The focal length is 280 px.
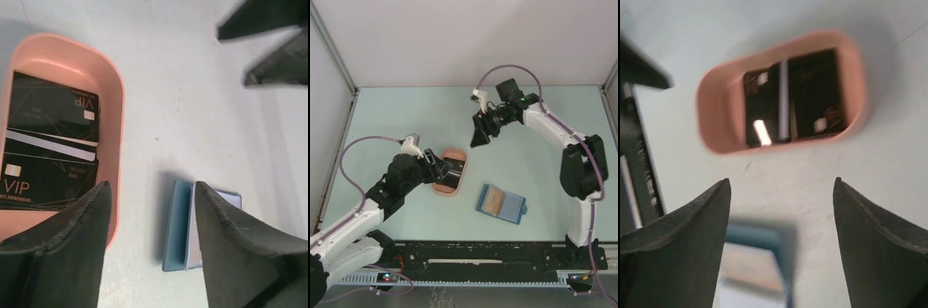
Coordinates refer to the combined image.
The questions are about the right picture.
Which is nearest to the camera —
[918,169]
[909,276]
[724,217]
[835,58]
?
[909,276]

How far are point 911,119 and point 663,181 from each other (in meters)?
0.348

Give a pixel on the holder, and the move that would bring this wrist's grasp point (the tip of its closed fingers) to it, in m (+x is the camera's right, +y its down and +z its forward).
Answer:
(756, 262), offset (-0.023, 0.104, 0.158)

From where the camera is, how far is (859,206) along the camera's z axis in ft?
0.336

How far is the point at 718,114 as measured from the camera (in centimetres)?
34.3

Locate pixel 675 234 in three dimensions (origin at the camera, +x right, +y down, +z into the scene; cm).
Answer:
(-2.8, 2.3, 7.9)

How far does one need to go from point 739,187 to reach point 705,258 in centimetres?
24.6

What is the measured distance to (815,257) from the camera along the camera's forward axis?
0.297 m

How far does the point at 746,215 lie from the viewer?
0.342 meters

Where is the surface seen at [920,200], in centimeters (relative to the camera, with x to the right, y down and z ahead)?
(13.2, 4.2, 24.4)

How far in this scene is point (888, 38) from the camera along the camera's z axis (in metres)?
0.256

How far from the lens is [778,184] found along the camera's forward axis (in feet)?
1.046

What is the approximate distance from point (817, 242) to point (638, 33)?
1.375 feet

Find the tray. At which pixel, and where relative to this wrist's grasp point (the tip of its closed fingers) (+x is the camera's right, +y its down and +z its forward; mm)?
[714, 122], offset (-75, -55, 187)

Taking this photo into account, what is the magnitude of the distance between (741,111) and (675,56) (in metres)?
0.150

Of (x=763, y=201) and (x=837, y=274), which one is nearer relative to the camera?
(x=837, y=274)

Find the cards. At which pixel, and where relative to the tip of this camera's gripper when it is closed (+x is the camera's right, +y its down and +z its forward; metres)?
(798, 97), offset (0.022, -0.077, 0.142)

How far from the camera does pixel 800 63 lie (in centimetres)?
28.9

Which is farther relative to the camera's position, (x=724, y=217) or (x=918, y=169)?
(x=918, y=169)

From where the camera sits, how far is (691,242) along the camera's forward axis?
8.8 centimetres
